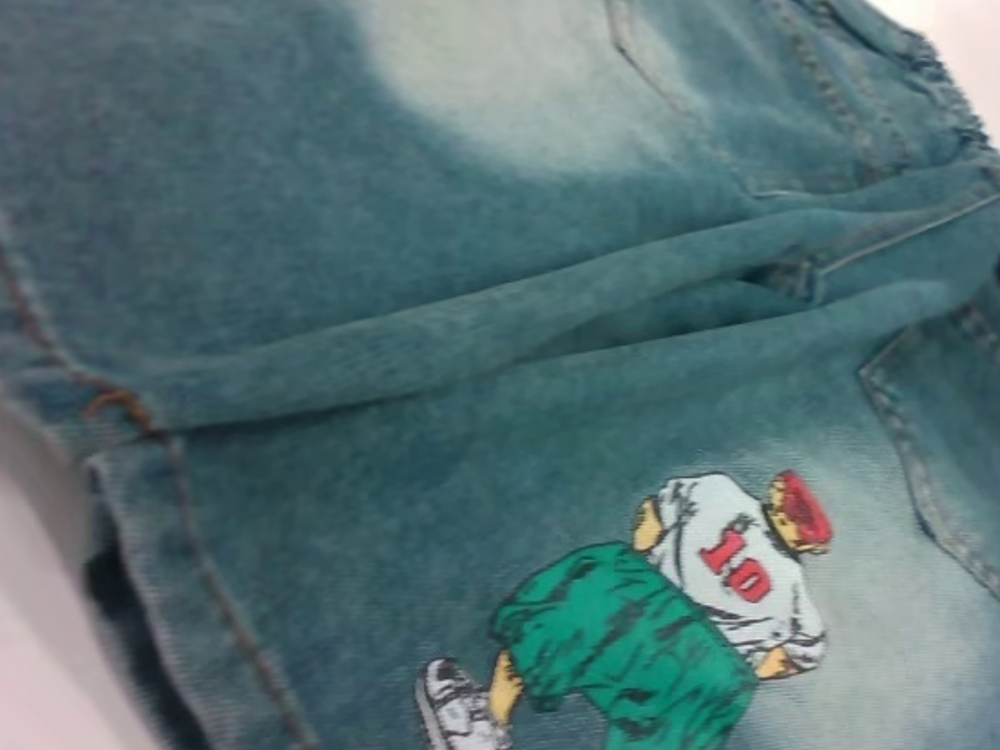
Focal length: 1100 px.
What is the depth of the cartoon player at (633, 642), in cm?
25.3
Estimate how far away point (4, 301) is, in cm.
19.5
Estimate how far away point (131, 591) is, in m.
0.188
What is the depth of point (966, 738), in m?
0.316
